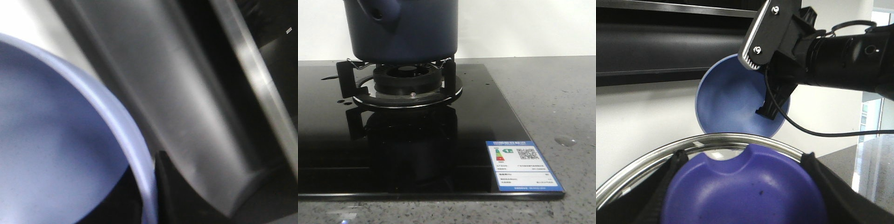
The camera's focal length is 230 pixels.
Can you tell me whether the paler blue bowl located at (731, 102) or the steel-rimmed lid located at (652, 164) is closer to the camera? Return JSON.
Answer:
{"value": "steel-rimmed lid"}
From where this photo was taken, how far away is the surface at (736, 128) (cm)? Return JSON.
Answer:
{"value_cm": 35.6}
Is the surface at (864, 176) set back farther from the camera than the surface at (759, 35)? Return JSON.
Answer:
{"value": true}
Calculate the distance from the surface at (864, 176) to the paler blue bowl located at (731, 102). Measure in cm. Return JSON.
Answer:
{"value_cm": 51.3}
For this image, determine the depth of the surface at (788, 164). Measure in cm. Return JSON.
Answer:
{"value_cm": 9.4}
